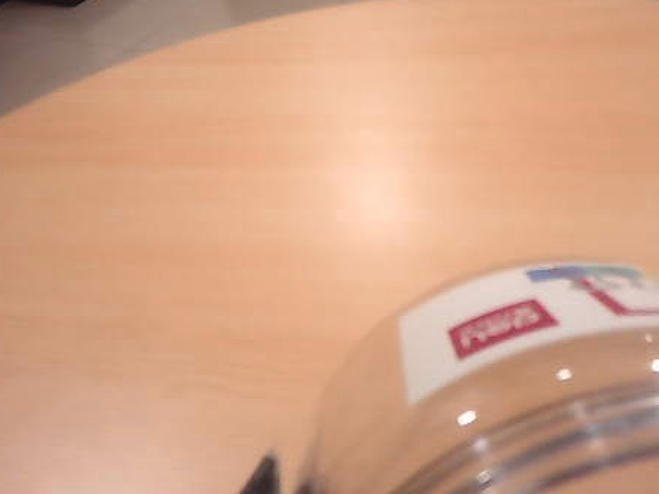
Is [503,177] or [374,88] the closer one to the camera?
[503,177]

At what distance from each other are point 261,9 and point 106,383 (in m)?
2.409

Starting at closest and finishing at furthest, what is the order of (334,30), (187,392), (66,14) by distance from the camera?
(187,392)
(334,30)
(66,14)

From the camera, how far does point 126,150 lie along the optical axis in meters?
0.491

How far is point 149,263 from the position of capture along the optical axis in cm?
39.3

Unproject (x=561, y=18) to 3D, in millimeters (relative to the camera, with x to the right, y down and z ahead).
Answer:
(189, -186, 536)

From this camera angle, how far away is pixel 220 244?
1.296 ft

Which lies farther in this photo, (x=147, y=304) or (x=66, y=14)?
(x=66, y=14)

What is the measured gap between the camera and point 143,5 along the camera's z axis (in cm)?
277.0

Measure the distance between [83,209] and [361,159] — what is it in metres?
0.183

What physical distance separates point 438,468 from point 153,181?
1.255ft

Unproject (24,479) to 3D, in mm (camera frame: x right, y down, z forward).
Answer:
(-130, 99, 300)

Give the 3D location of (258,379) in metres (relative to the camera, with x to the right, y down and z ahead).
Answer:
(-0.033, 0.061, 0.318)

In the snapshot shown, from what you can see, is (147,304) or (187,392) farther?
(147,304)

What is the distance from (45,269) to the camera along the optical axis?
40.4 centimetres

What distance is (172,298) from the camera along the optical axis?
368 millimetres

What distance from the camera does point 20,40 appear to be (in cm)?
269.3

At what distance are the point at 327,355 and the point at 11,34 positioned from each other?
2.919 meters

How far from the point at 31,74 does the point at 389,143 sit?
92.40 inches

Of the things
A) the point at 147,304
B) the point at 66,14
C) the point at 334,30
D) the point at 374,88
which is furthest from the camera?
the point at 66,14

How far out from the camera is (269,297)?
1.169ft

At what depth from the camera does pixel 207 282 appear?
0.373m

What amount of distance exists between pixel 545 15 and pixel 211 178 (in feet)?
1.023
